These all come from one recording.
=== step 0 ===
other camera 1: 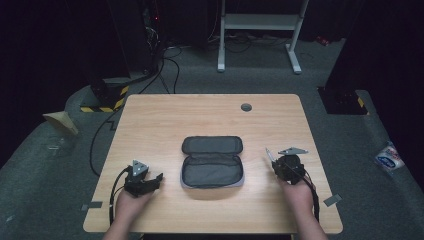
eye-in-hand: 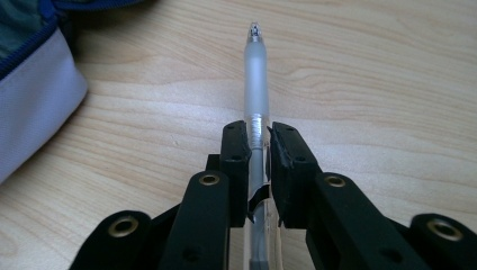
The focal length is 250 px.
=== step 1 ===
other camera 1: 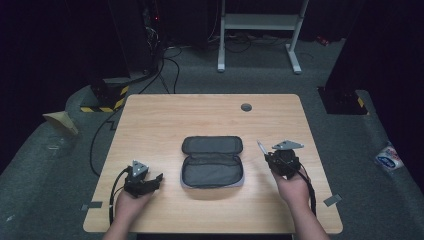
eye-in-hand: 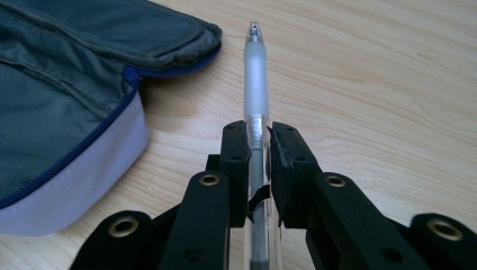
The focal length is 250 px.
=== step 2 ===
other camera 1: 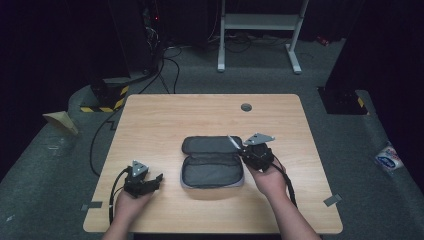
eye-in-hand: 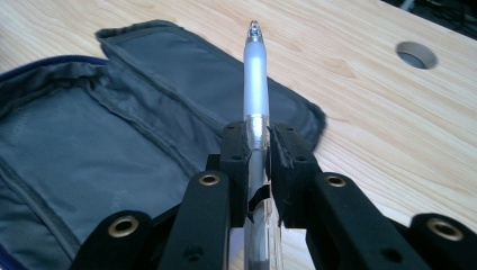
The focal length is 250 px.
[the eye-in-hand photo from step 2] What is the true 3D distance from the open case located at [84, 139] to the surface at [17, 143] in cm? Approximately 4.8 cm.
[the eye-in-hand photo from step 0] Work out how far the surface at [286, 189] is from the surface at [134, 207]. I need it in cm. Approximately 8.9 cm.
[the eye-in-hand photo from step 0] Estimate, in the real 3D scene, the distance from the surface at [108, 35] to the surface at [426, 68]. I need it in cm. Approximately 22.2 cm.
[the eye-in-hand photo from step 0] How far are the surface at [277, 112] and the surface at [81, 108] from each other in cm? Approximately 12.1 cm.
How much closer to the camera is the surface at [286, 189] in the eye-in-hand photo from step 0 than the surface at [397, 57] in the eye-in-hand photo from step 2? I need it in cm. 21.5 cm.
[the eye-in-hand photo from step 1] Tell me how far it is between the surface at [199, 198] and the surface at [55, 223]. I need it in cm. Approximately 11.9 cm.
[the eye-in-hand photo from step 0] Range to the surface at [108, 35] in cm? Approximately 17.2 cm.
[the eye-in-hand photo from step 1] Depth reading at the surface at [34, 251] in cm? Approximately 14.7 cm.
